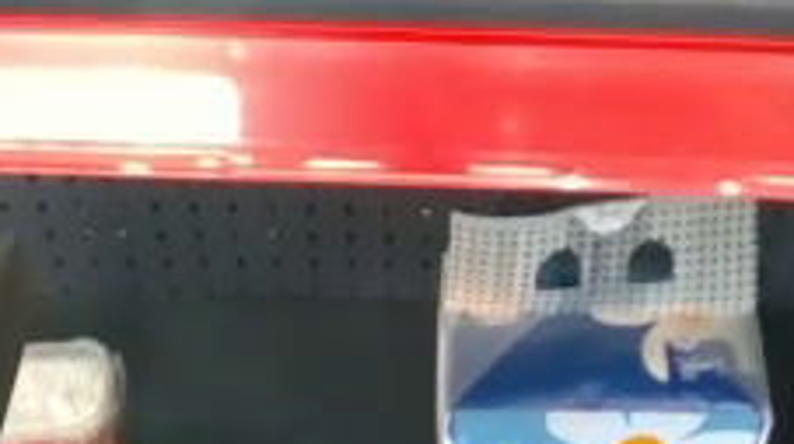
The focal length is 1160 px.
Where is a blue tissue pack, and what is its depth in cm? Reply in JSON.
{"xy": [606, 414], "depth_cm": 47.3}
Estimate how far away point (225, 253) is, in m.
0.759
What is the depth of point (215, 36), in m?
0.278
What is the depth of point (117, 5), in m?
0.284
